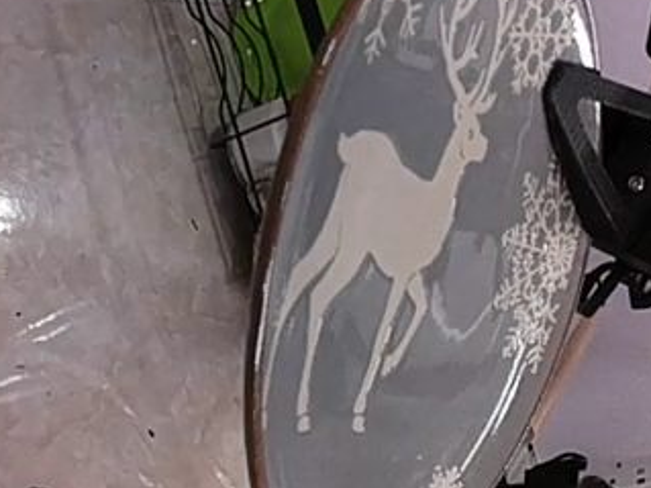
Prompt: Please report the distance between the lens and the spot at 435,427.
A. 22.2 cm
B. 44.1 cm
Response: A

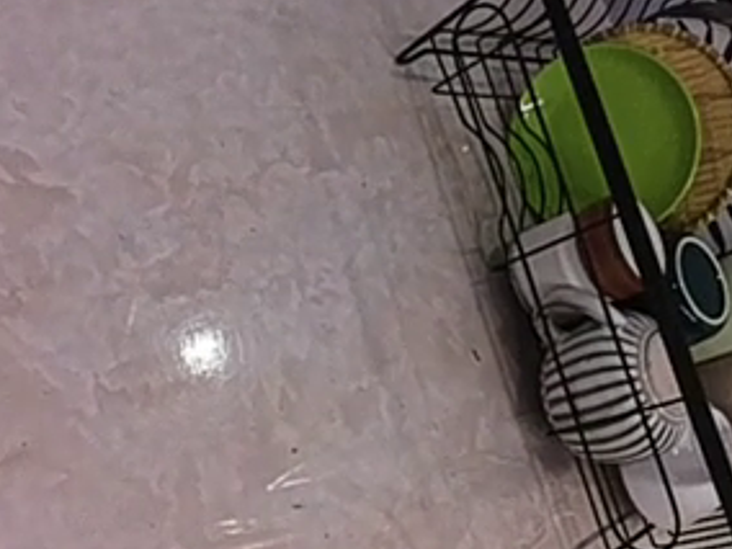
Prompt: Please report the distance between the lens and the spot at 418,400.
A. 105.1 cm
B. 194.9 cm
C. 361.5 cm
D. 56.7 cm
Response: D

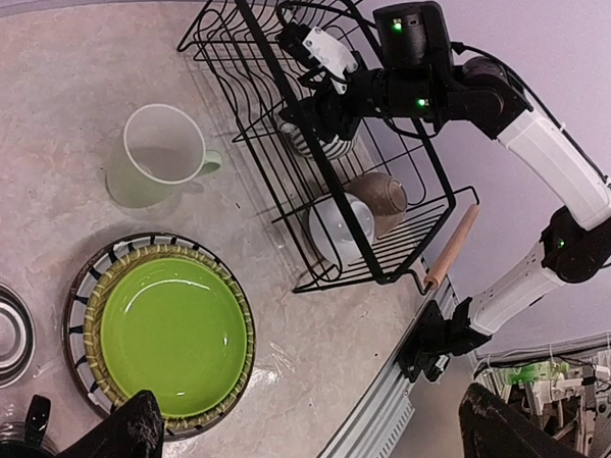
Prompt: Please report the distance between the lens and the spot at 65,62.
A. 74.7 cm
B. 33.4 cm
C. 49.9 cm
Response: B

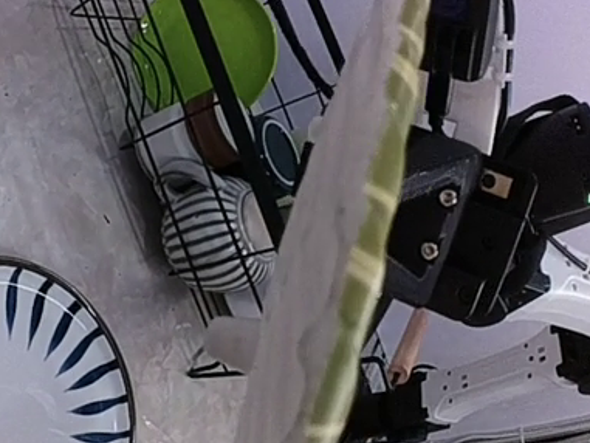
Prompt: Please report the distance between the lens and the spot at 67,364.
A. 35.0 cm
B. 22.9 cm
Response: A

